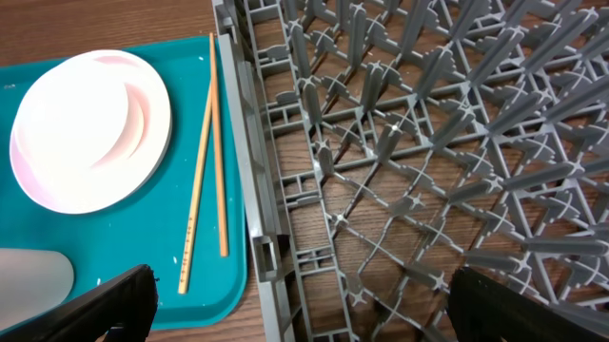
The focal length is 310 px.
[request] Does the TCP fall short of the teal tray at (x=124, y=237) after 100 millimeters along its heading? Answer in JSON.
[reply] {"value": true}
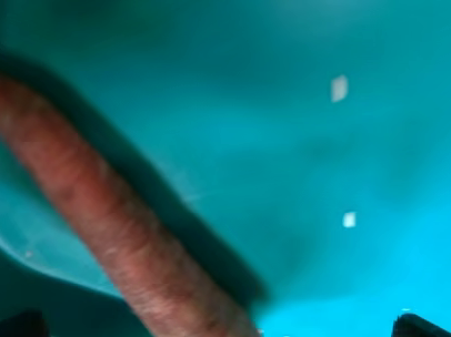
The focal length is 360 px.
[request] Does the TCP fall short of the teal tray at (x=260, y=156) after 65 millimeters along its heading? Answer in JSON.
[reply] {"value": false}
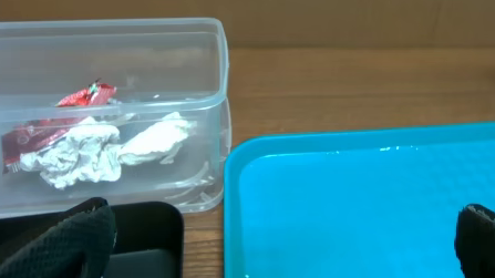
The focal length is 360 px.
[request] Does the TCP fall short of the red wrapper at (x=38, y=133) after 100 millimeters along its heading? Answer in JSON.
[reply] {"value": true}
